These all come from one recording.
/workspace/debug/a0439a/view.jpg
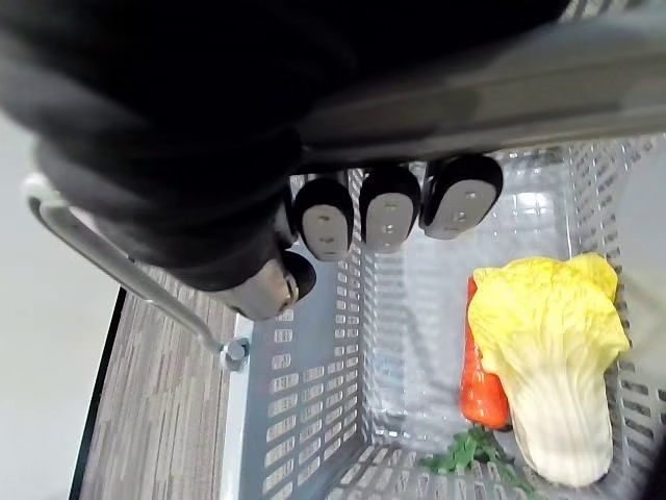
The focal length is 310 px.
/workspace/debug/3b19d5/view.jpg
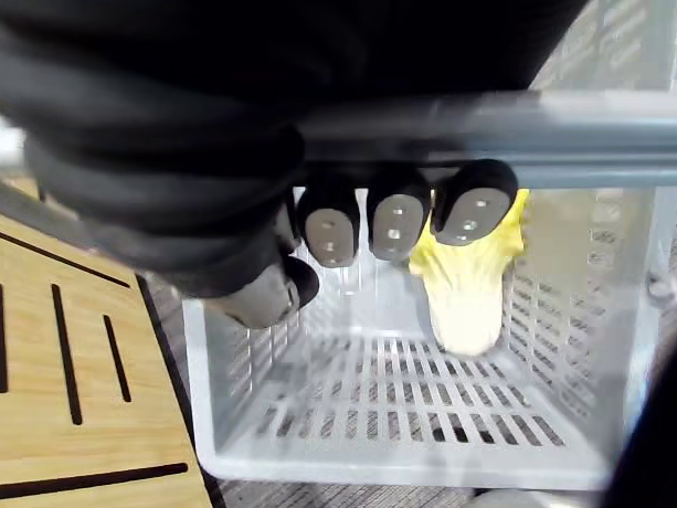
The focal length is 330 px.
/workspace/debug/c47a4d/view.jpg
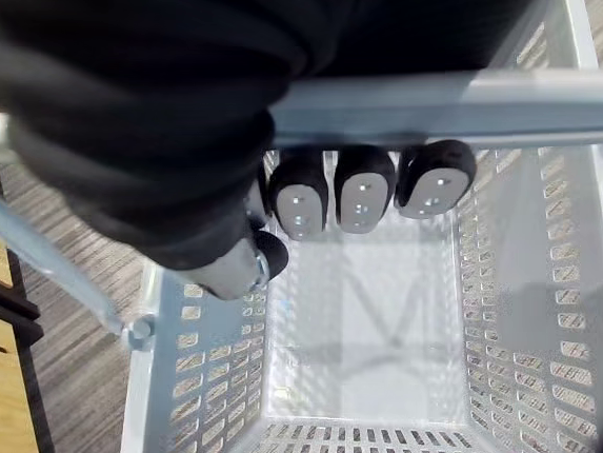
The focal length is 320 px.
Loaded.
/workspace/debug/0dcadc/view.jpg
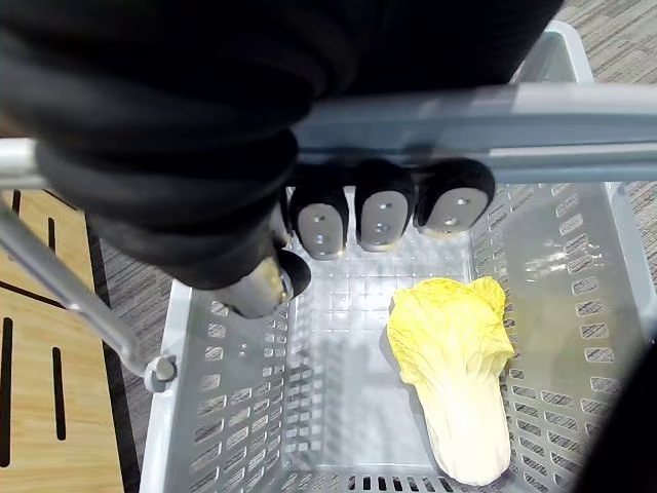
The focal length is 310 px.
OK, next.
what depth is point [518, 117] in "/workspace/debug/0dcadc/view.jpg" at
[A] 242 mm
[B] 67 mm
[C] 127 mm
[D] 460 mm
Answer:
B
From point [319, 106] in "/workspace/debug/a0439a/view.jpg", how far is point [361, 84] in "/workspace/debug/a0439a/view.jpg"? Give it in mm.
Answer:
9 mm
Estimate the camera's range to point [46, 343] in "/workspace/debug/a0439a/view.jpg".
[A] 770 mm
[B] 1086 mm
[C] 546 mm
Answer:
B
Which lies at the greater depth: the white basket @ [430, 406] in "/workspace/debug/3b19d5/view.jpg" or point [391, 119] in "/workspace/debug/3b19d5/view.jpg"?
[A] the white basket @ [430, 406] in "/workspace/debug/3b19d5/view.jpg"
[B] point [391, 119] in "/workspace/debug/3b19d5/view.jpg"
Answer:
A
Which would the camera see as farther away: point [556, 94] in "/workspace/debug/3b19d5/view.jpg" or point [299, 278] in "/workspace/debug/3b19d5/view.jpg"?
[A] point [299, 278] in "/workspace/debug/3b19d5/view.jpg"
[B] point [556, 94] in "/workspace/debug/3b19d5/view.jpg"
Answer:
A
